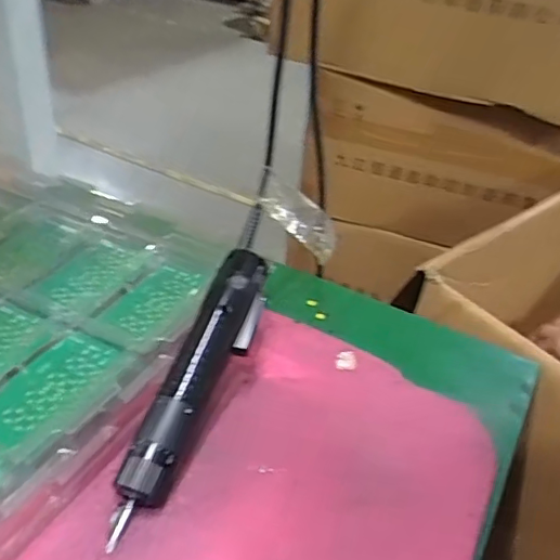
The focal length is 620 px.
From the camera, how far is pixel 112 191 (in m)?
2.457

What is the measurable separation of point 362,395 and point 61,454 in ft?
0.740

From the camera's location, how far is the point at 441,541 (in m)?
0.385

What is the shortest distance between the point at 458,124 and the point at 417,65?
14.3cm

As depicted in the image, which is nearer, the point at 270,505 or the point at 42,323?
the point at 270,505

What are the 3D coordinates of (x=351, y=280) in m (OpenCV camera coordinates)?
(0.145, 0.000, 1.246)

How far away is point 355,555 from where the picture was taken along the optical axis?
373mm

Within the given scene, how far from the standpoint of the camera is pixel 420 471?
0.431 m

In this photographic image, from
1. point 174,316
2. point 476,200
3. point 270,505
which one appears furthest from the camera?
point 476,200

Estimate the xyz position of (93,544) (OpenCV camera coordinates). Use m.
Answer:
(-0.110, 0.156, 0.361)

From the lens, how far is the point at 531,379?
20.17 inches

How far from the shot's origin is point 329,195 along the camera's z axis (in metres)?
1.163

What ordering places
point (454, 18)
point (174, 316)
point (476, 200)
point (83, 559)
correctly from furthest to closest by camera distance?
point (476, 200) > point (454, 18) > point (174, 316) > point (83, 559)

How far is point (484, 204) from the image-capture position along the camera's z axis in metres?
1.051

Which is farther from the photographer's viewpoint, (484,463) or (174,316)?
(174,316)

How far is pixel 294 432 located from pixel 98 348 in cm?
15.7

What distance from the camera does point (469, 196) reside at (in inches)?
41.37

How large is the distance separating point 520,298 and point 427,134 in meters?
0.314

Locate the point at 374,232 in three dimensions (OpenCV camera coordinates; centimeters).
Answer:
(17.9, -9.0, 117.0)

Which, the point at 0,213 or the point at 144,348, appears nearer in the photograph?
the point at 144,348

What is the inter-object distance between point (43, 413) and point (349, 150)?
2.664 feet

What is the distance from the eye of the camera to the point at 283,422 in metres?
0.447

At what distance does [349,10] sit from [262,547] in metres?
0.838
